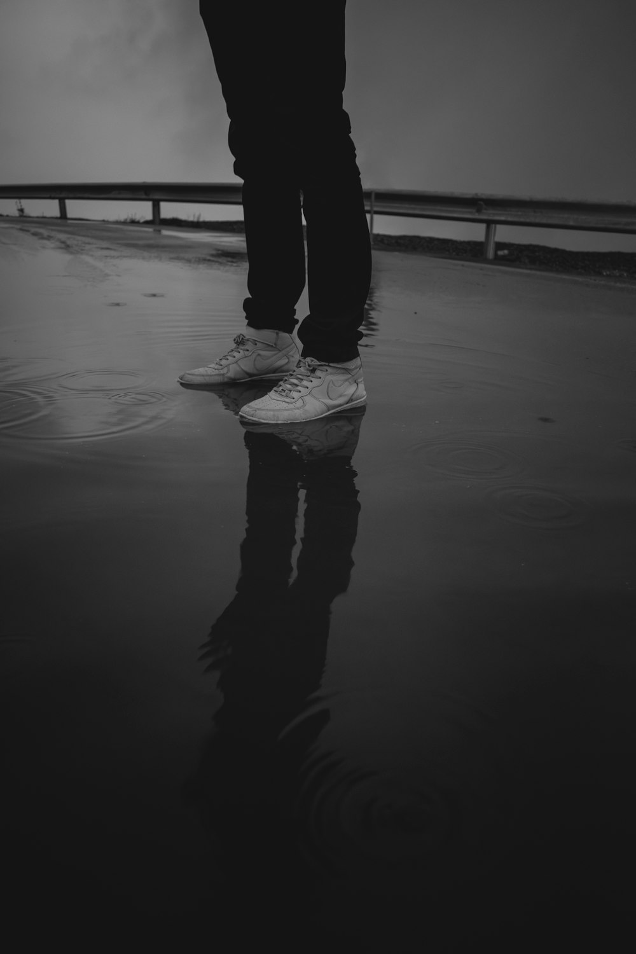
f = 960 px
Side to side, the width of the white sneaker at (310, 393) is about 13 centimetres.
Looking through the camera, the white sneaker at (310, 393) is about 202 centimetres away.
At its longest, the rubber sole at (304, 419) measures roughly 27 centimetres.
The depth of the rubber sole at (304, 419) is 198 centimetres.
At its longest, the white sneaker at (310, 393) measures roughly 27 centimetres.
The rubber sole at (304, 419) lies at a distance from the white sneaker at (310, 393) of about 7 centimetres.
